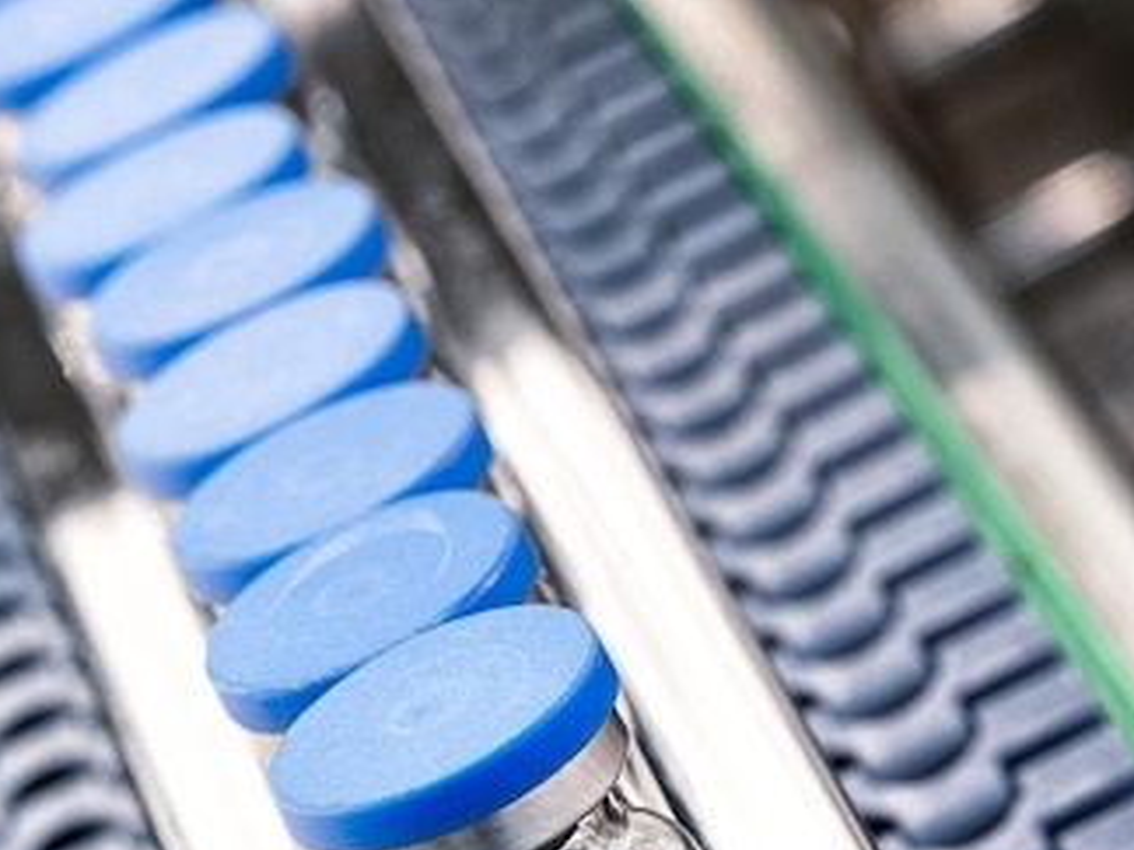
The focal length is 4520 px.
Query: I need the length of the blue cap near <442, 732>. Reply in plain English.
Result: It's about 0.022 m long.
